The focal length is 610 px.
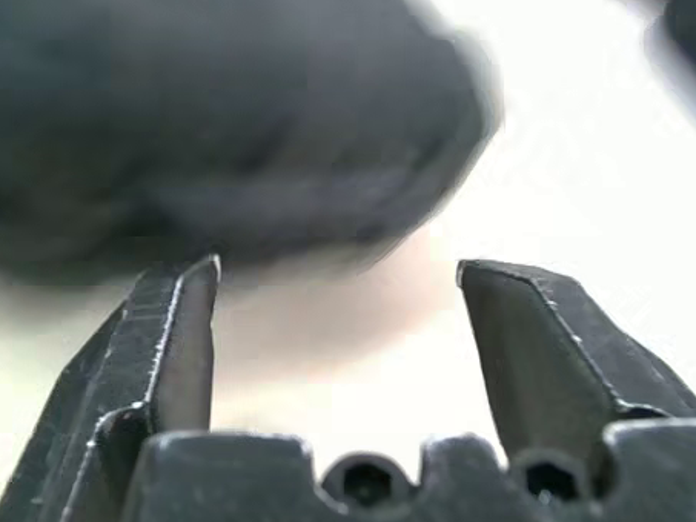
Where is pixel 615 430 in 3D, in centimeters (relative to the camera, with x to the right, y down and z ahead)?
(2.6, 1.7, 6.2)

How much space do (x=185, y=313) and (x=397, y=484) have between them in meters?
0.04

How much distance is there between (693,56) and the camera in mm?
372

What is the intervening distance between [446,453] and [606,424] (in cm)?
1.8

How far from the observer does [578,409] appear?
0.227 ft

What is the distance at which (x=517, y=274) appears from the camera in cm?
8.9

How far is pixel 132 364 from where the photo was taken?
65mm

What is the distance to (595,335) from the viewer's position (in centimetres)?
7.3

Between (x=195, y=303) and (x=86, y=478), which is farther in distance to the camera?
(x=195, y=303)

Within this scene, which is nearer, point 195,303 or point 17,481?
point 17,481

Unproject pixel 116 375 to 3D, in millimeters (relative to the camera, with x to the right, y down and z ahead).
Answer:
(-25, 12, 64)

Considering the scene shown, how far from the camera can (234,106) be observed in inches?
5.39

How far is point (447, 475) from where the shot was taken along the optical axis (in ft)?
0.19

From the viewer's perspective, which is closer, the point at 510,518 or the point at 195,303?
the point at 510,518

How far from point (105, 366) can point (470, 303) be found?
0.198 ft

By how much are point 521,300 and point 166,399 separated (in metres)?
0.05

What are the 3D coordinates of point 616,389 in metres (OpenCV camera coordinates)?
(0.028, 0.013, 0.066)

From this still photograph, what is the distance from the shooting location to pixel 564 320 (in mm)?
76

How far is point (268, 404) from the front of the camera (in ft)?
0.49
